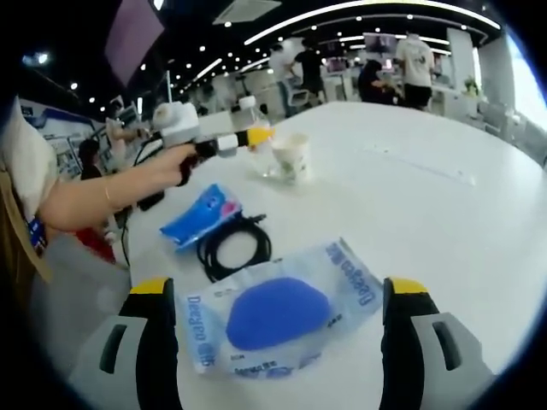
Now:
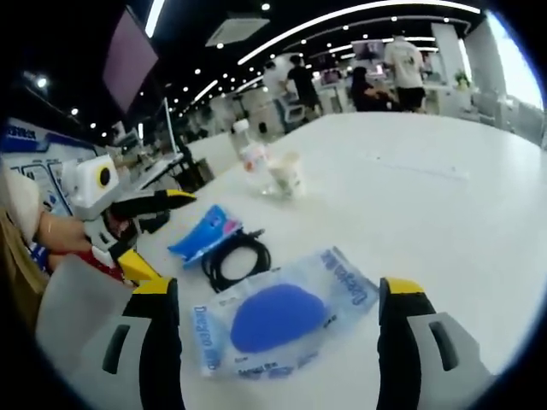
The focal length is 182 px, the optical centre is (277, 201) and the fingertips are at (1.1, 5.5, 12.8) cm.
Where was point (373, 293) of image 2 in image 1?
[380, 293]
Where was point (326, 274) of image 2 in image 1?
[332, 269]
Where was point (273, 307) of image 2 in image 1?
[274, 302]
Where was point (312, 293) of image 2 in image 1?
[316, 289]
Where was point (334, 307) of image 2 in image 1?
[339, 305]
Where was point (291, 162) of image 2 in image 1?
[299, 144]
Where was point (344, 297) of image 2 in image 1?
[350, 296]
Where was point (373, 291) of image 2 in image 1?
[380, 291]
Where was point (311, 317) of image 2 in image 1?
[314, 315]
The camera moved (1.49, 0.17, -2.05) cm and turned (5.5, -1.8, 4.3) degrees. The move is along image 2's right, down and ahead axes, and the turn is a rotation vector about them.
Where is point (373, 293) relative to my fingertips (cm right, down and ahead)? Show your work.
Match in image 1: (380, 293)
Lens distortion: too large to triangulate
Depth: about 13.9 cm
Right of the camera: about 9.2 cm
Down from the camera: about 8.7 cm
From the fingertips = (right, down, depth) - fingertips = (9.2, 8.7, 13.9) - (1.1, 5.5, 12.8) = (8.1, 3.2, 1.1) cm
Between the fingers? no
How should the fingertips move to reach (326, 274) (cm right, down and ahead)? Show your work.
Match in image 1: (332, 269)
Lens distortion: small
Corrected for the turn = (332, 269) rotated by (-5.5, 1.8, -4.3) degrees = (347, 286)
Parallax in x = 347 - 326 = 21 px
Pixels from centre = 347 - 277 = 70 px
Depth = (focal length * move right - pixels from centre * move ahead) / parallax = (182 * 1.49 - 70 * (-2.05)) / 21 = (271.18 - (-143.5)) / 21 = 414.68 / 21 = 19.7 cm
Right of the camera: about 5.9 cm
Down from the camera: about 8.7 cm
From the fingertips = (right, down, depth) - fingertips = (5.9, 8.7, 19.7) - (1.1, 5.5, 12.8) = (4.8, 3.2, 6.9) cm
Between the fingers? no
